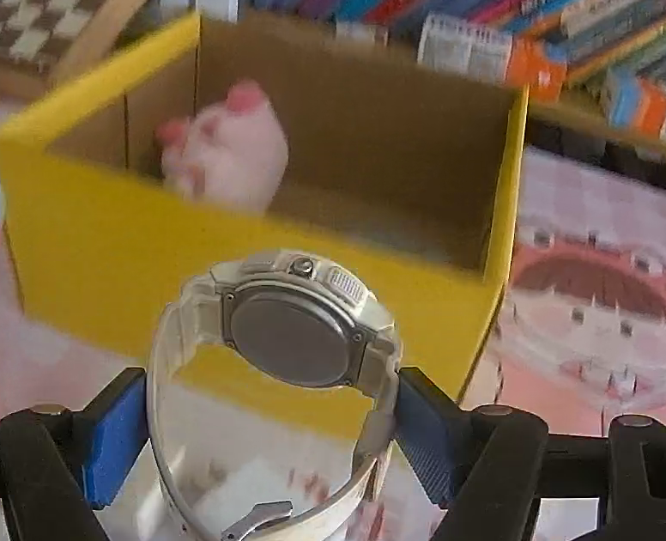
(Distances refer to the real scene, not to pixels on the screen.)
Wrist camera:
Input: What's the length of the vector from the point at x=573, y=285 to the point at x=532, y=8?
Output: 31.5cm
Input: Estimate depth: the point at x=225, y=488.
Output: 25.2cm
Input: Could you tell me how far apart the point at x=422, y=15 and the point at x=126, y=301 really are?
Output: 47.0cm
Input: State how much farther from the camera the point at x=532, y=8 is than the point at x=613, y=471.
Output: 51.0cm
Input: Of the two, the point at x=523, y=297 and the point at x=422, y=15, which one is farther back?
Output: the point at x=422, y=15
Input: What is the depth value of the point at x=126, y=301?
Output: 29.7cm
